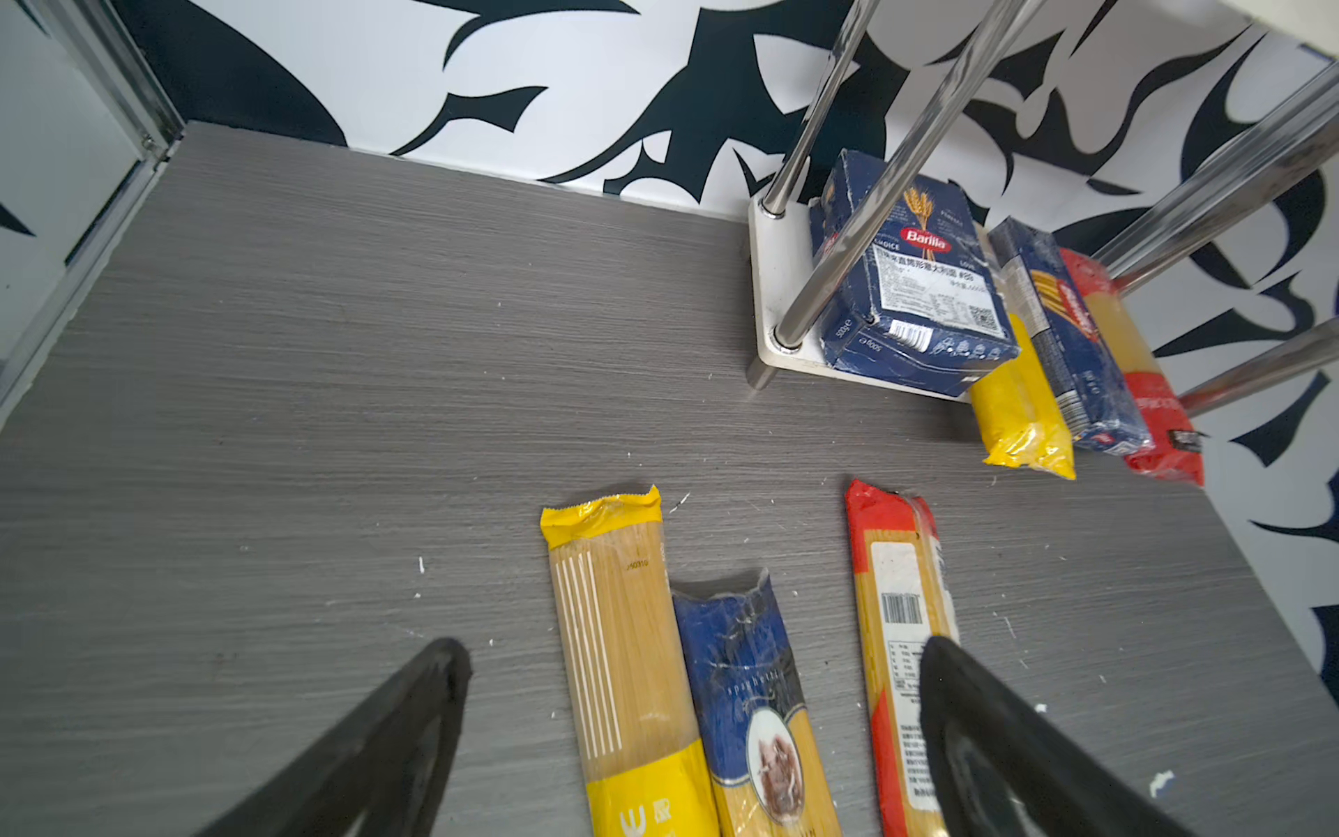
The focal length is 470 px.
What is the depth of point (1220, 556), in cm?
52.7
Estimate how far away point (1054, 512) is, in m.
0.49
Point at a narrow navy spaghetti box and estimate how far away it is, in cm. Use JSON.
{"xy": [1095, 399], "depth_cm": 43.1}
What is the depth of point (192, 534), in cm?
28.8
